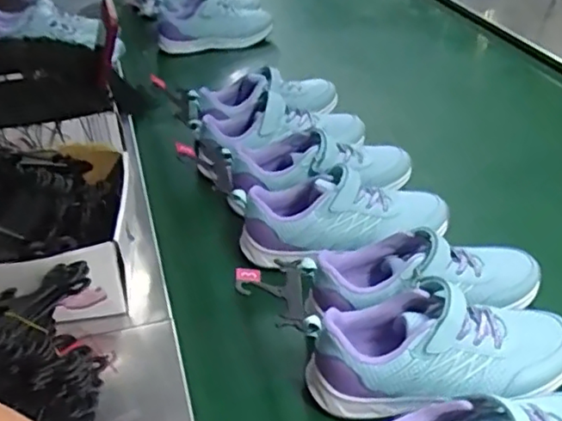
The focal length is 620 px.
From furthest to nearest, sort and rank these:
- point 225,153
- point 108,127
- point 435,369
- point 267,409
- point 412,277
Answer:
point 108,127, point 225,153, point 267,409, point 412,277, point 435,369

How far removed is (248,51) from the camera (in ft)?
3.968

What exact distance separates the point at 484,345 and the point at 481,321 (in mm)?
26

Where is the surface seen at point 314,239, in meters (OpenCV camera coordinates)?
(0.037, 0.032, 0.686)

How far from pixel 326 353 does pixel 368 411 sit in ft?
0.217

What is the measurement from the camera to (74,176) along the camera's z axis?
669 millimetres

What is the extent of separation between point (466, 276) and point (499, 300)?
1.73 inches

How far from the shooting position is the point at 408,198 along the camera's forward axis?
28.18 inches

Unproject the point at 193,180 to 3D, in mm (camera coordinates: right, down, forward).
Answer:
(-123, -42, 878)

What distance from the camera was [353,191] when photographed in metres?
0.674

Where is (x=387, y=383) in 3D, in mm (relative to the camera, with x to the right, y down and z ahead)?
(89, 144, 511)

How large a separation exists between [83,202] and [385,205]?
32.9cm

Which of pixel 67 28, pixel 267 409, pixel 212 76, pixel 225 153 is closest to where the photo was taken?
pixel 267 409

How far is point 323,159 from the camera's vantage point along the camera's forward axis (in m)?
0.734

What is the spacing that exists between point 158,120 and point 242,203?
35.0 cm

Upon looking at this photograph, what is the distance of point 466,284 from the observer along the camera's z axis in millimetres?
593

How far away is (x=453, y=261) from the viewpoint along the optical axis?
59.2cm

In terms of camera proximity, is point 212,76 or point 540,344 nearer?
point 540,344

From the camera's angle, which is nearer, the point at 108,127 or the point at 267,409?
the point at 267,409

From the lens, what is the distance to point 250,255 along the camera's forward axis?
27.67 inches

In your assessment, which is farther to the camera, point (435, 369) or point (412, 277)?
point (412, 277)

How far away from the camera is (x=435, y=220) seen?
698mm

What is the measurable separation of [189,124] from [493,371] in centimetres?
51.0
